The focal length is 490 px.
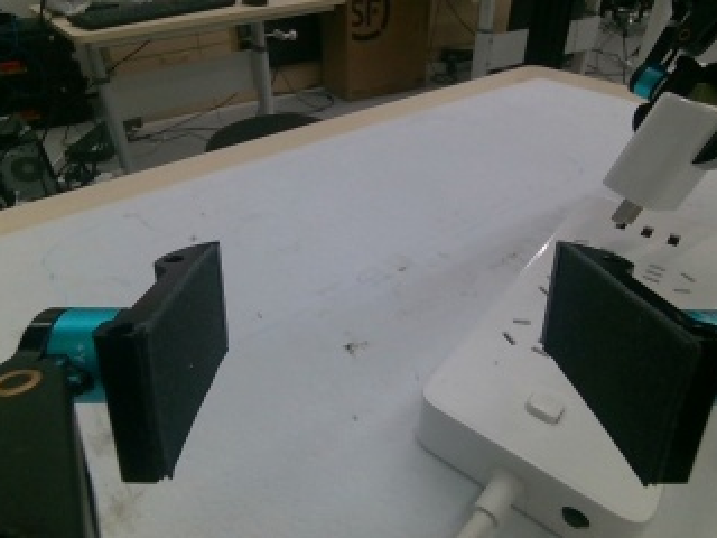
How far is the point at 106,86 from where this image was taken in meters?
1.56

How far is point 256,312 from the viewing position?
0.921ft

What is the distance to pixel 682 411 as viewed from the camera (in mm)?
71

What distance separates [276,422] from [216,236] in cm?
17.0

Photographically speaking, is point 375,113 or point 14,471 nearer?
point 14,471

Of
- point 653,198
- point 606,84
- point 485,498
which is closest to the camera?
point 485,498

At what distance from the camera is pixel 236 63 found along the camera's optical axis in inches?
72.58

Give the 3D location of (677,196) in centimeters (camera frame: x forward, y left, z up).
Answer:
(24.2, -15.6, 3.6)

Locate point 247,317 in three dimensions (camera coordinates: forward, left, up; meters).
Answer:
(0.277, 0.064, -0.028)

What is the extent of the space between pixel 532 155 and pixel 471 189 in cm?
9.3

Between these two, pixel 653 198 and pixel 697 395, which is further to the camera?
pixel 653 198

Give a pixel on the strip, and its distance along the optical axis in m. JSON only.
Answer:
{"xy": [518, 413], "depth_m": 0.189}

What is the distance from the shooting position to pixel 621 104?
0.56 m

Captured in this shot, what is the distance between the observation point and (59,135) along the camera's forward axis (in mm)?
2322

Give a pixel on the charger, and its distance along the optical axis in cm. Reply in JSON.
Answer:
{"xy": [666, 153], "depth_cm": 23.3}

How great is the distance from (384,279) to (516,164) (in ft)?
0.67

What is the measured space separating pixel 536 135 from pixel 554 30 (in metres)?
1.09

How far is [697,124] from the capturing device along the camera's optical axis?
0.733 feet

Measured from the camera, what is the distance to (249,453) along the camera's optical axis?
208 mm
